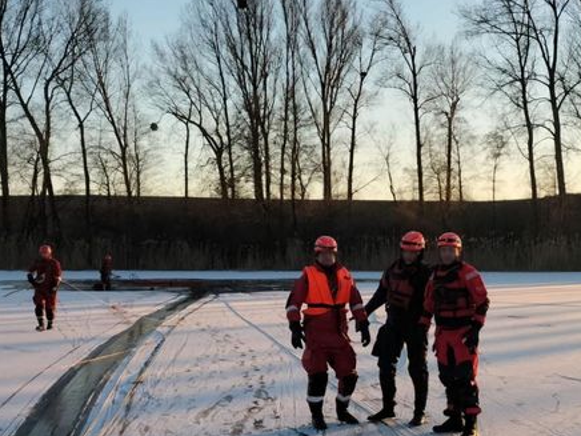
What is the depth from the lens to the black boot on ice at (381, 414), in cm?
613.7
